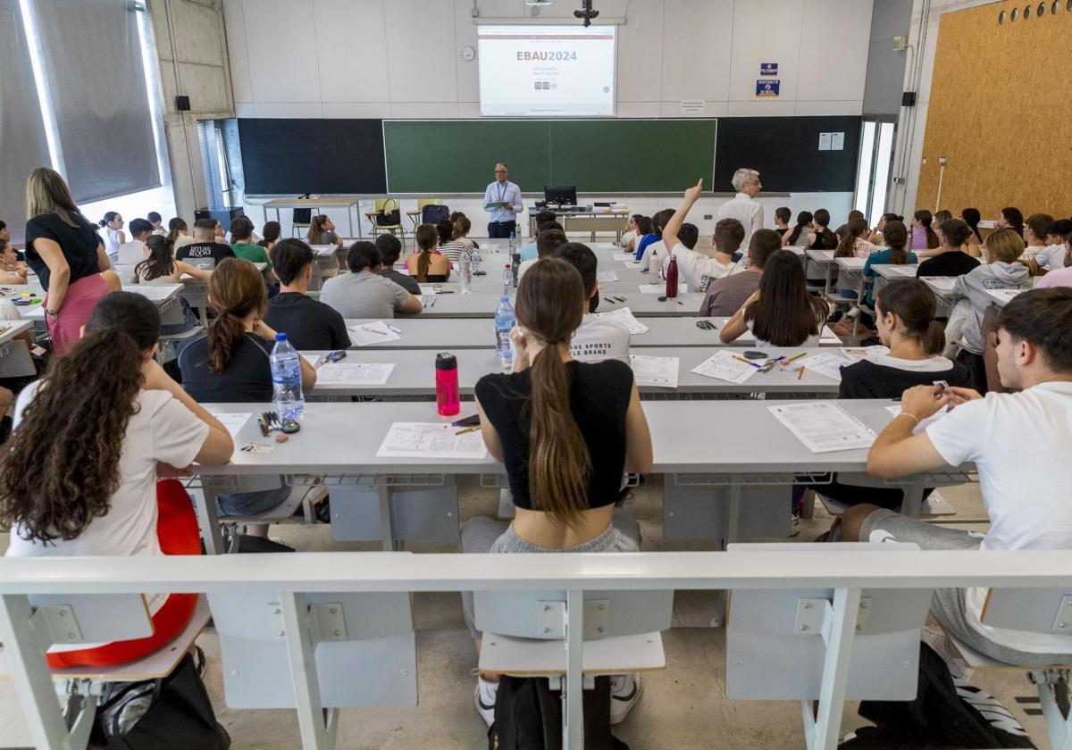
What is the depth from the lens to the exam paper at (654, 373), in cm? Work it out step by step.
Edge pixels: (630, 366), (679, 368)
Actual span across the line of sight ≈ 21.7 cm
Apparent span = sqrt((679 - 630)^2 + (368 - 366)^2) = 49 px
Focal length ≈ 740 px
Depth = focal length * actual span / apparent span = 740 * 21.7 / 49 = 327.7 cm
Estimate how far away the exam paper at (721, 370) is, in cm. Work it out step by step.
Edge pixels: (691, 370), (759, 367)
Actual span across the line of sight ≈ 30.3 cm
Apparent span = sqrt((759 - 691)^2 + (370 - 367)^2) = 68 px
Depth = focal length * actual span / apparent span = 740 * 30.3 / 68 = 329.7 cm
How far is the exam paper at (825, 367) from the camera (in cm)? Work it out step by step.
Edge pixels: (802, 358), (853, 361)
Actual span across the line of sight ≈ 23.2 cm
Apparent span = sqrt((853 - 802)^2 + (361 - 358)^2) = 51 px
Depth = focal length * actual span / apparent span = 740 * 23.2 / 51 = 336.6 cm
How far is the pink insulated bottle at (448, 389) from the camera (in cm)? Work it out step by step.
Edge pixels: (444, 352), (449, 417)
Actual span across the line of sight ≈ 23.5 cm
Apparent span = sqrt((449 - 444)^2 + (417 - 352)^2) = 65 px
Depth = focal length * actual span / apparent span = 740 * 23.5 / 65 = 267.5 cm
